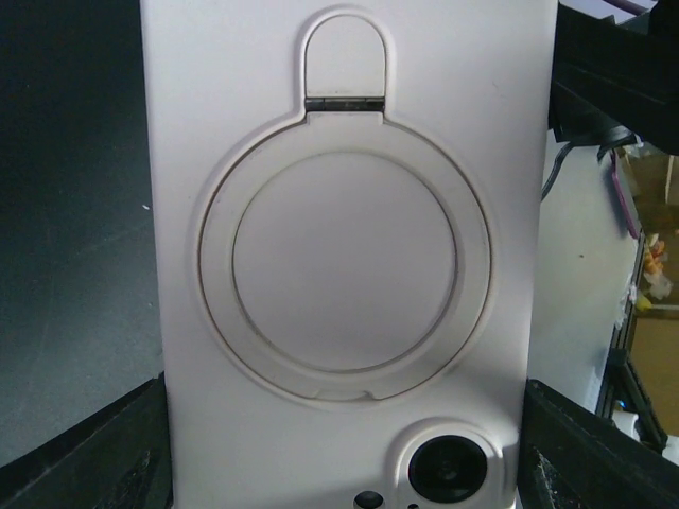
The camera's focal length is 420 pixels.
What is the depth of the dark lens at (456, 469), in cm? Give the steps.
True span: about 1.6 cm
Endpoints: (408, 469), (486, 469)
Span in the image = 486 - 408 = 78 px
Depth = focal length * true span / span in the image = 420 * 1.6 / 78 = 8.6 cm
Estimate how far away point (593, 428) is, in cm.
7.1
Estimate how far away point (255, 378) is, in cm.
8.3
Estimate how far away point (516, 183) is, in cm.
7.8
